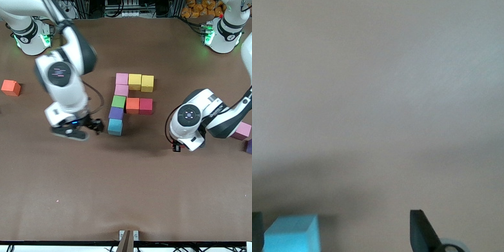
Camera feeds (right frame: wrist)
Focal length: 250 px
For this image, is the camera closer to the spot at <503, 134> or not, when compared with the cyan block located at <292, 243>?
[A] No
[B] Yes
A
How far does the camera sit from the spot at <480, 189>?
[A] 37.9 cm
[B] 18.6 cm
A
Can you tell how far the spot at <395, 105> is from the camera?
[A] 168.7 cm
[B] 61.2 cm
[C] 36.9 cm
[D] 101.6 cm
C
